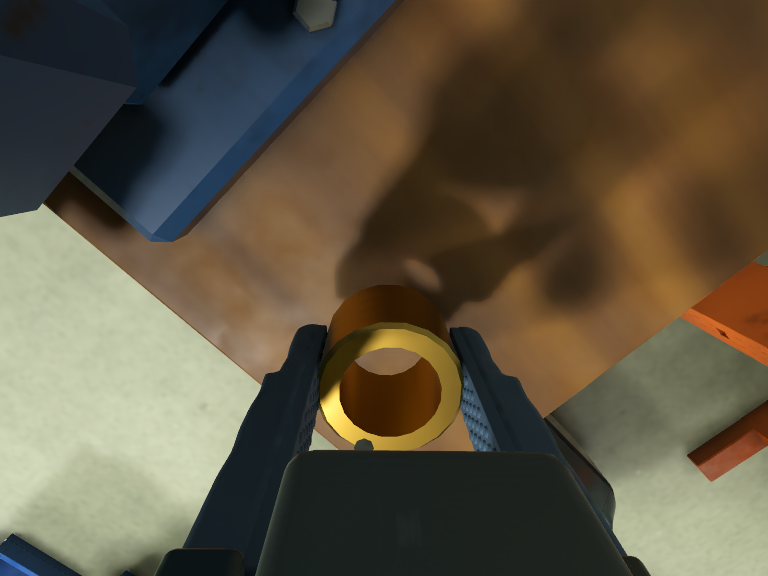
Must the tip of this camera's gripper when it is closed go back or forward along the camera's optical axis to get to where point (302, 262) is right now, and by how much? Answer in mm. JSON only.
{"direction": "forward", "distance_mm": 21}

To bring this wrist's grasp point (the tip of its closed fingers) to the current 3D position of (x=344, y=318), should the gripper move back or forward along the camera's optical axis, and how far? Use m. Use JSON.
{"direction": "back", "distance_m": 0.019}

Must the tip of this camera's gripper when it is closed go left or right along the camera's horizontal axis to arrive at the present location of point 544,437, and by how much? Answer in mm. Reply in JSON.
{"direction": "right", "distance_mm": 36}

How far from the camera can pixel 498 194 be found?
0.592ft

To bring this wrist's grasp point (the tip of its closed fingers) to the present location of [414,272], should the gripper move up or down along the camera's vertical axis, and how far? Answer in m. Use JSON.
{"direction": "up", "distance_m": 0.029}

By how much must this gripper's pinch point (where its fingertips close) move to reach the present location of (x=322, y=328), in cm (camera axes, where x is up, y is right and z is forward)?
(0.7, -2.4, -0.7)

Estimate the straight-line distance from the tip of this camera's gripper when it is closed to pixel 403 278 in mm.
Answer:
36

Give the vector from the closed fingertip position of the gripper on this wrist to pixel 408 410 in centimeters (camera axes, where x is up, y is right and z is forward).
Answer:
(-2.1, 0.7, -1.3)

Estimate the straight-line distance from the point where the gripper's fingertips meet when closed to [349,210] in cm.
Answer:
5.9

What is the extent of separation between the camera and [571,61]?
0.542 feet

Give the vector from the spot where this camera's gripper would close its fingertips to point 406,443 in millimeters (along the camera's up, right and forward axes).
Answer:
(-29, 6, -24)

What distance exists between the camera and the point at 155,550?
1.354 meters

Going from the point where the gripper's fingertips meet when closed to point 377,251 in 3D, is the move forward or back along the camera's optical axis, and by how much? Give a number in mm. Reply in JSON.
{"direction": "forward", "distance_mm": 20}

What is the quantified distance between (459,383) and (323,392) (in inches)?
1.69

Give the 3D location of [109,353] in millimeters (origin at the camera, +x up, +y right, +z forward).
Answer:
(-172, -721, 1139)

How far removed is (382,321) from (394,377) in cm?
5.4

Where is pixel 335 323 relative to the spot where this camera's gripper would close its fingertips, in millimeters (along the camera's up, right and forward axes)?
(10, -19, -13)

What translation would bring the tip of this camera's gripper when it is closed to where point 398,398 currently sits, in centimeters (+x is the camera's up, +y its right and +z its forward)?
(-1.9, 0.4, -0.5)

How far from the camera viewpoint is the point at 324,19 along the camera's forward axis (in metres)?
0.133
